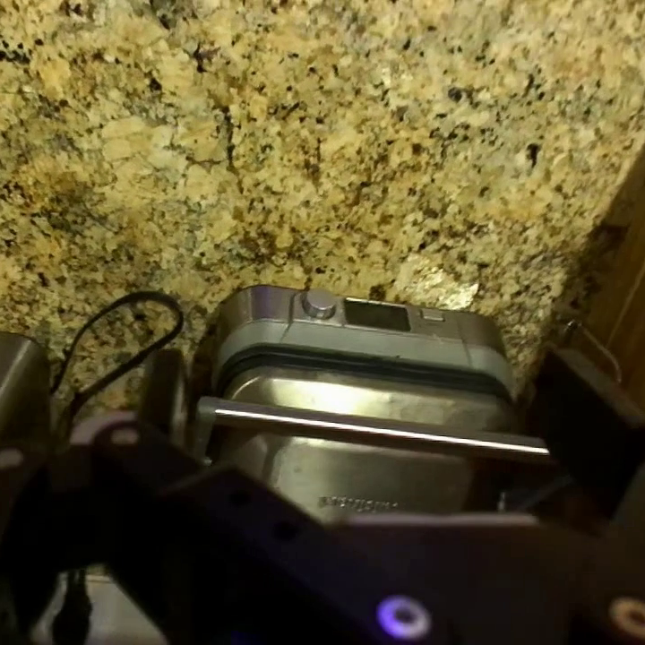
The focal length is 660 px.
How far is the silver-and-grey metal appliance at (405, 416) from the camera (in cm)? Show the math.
Real size: about 27.9 cm
Endpoints: (212, 387), (515, 433)
Apparent size = sqrt((515 - 212)^2 + (433 - 387)^2) = 306 px
Distance = focal length * real size / apparent size = 660 * 27.9 / 306 = 60.2 cm
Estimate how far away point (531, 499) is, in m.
0.611
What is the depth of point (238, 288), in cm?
67.4
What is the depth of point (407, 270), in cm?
66.9
